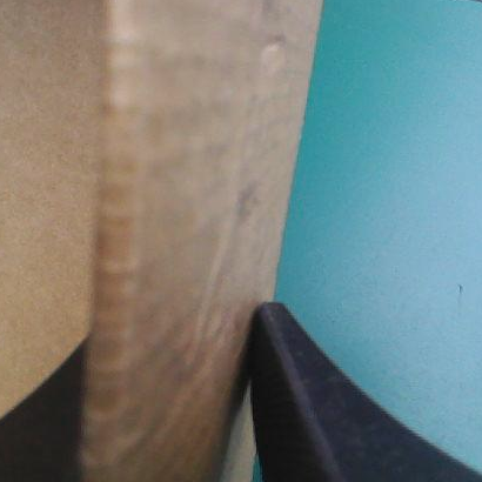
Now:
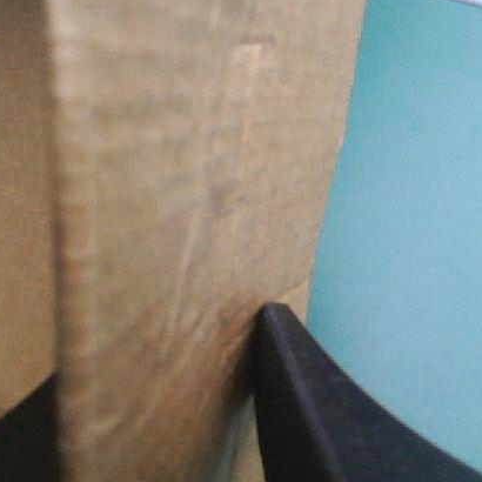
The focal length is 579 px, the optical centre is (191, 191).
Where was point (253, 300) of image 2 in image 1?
moved
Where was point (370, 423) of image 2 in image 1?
on the gripper
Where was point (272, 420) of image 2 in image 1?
on the gripper
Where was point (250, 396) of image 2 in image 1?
moved
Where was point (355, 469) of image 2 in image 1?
on the gripper
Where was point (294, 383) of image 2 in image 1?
on the gripper
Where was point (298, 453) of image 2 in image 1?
on the gripper
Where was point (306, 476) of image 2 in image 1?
on the gripper
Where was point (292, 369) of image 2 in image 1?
on the gripper
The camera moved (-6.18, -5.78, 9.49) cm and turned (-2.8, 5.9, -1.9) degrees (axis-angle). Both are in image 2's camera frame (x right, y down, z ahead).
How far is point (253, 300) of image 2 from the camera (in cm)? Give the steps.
Same point in image 1: it moved, so can't triangulate
Estimated depth ≈ 11.1 cm
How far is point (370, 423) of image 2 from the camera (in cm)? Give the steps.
Same point in image 1: it moves with the camera, so can't triangulate
Estimated depth ≈ 7.7 cm
